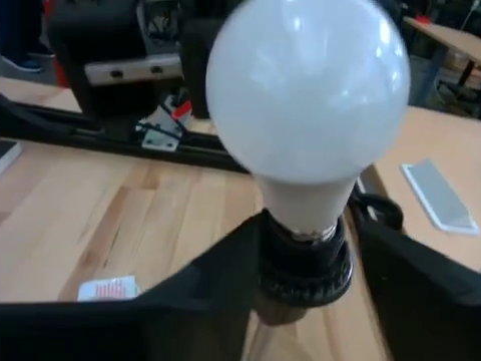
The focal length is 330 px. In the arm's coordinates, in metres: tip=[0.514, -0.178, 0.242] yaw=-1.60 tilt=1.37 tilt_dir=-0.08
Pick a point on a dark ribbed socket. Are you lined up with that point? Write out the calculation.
Dark ribbed socket: at (303, 263)
Going straight down, the gripper lands at: (319, 232)
Offset right in the picture ≈ -0.001 m
Offset up in the picture ≈ 0.002 m
Picture right, in the arm's axes = (cos(yaw), sin(yaw)) = (cos(-1.60), sin(-1.60)) = (-0.029, -1.000)
Picture up, in the arm's axes = (-sin(yaw), cos(yaw)) = (1.000, -0.029)
Move = offset right * picture right + offset up * picture up = -0.001 * (-0.029, -1.000) + 0.002 * (1.000, -0.029) = (0.002, 0.001) m
New position = tip + move = (0.514, -0.178) + (0.002, 0.001) = (0.516, -0.177) m
Length of the move = sqrt(0.002^2 + 0.001^2) = 0.002 m
Lined up (within 0.02 m)? 0.002 < 0.02, so yes
